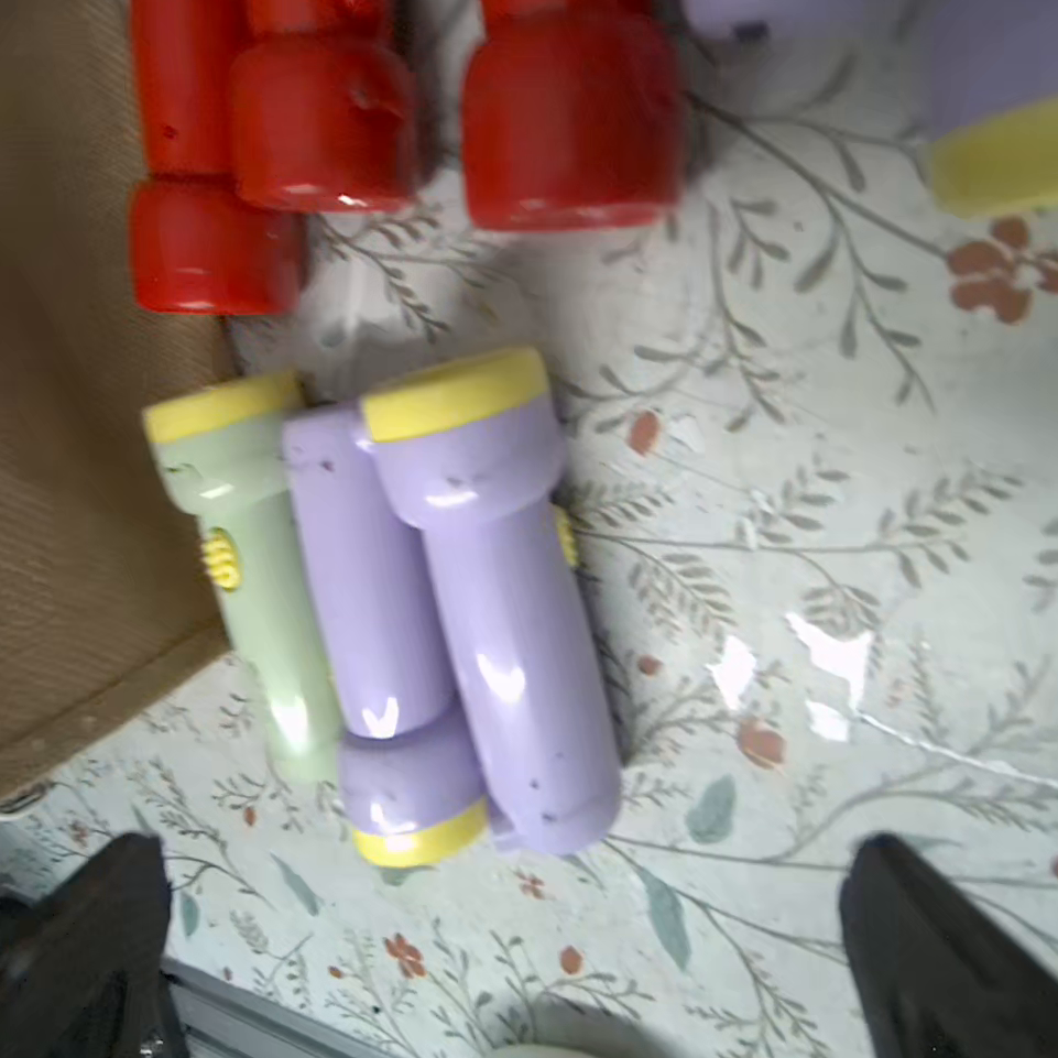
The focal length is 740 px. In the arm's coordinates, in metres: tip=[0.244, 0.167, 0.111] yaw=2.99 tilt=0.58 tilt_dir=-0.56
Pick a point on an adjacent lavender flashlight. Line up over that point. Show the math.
Adjacent lavender flashlight: pixel (469, 448)
Going straight down, the gripper lands at: (742, 583)
Error right in the picture ≈ -0.054 m
Error up in the picture ≈ 0.034 m
Picture right, in the arm's axes = (cos(yaw), sin(yaw)) = (cos(2.99), sin(2.99)) = (-0.989, 0.151)
Picture up, in the arm's axes = (-sin(yaw), cos(yaw)) = (-0.151, -0.989)
Move = error right * picture right + error up * picture up = -0.054 * (-0.989, 0.151) + 0.034 * (-0.151, -0.989) = (0.048, -0.042) m
New position = tip + move = (0.244, 0.167) + (0.048, -0.042) = (0.292, 0.125) m
Length of the move = sqrt(0.048^2 + (-0.042)^2) = 0.064 m
Lined up before moving (within 0.02 m)? 0.064 >= 0.02, so no
